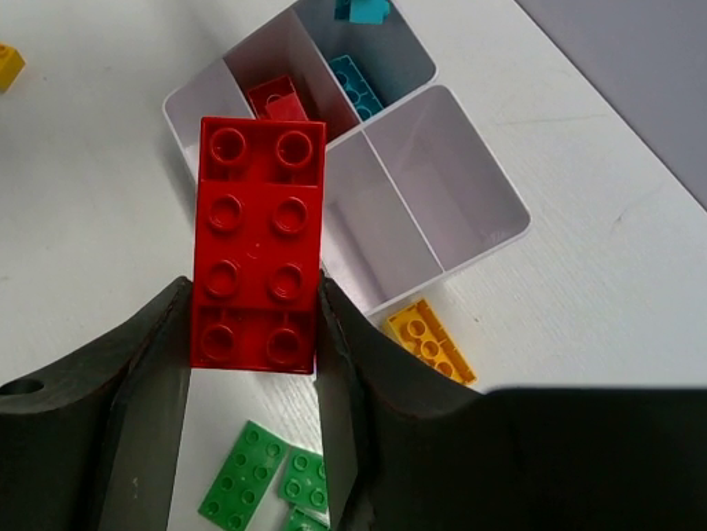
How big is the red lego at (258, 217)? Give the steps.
Actual span: about 6.1 cm
Endpoints: (250, 368), (264, 120)
Apparent span = sqrt((264 - 250)^2 + (368 - 120)^2) = 248 px
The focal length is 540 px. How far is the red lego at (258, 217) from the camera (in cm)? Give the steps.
Depth = focal length * actual span / apparent span = 540 * 6.1 / 248 = 13.3 cm
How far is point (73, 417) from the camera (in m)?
0.06
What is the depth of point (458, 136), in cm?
30.1
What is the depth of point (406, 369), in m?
0.09
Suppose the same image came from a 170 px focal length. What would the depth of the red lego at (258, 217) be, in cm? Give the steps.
Depth = focal length * actual span / apparent span = 170 * 6.1 / 248 = 4.2 cm
